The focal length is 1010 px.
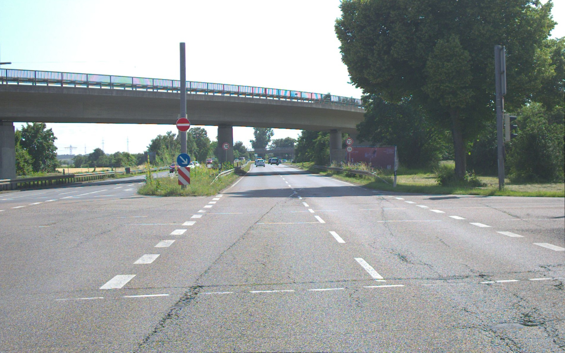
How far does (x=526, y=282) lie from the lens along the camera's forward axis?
1236 cm

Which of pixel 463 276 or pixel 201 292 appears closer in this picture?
pixel 201 292

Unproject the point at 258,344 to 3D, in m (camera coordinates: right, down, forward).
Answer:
(-0.19, 1.42, 8.44)

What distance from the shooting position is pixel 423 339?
8.61m

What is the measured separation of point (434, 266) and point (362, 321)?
523cm

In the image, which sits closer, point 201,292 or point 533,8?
point 201,292

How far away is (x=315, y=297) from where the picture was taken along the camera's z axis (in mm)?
11163

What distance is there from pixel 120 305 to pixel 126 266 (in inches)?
147

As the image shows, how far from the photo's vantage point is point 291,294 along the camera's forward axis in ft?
37.5

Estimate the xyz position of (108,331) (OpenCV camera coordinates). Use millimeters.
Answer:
(-1526, 1395, 8924)

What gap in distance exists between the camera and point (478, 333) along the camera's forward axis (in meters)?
8.81

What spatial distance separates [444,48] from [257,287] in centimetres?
3923

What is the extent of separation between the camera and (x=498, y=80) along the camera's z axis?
164 feet

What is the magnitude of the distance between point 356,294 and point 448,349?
3.28 m

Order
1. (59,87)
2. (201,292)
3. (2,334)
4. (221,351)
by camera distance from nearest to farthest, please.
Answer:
1. (221,351)
2. (2,334)
3. (201,292)
4. (59,87)

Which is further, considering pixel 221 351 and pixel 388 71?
pixel 388 71

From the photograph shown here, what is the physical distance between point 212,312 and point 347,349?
2260mm

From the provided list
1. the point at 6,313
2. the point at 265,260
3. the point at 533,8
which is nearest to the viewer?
the point at 6,313

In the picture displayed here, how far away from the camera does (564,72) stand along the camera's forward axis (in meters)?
49.8

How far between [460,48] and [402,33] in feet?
11.7

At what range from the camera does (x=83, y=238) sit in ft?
64.6

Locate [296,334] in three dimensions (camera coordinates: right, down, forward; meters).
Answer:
(0.14, 1.40, 8.82)

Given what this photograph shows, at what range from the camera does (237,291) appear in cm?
1160
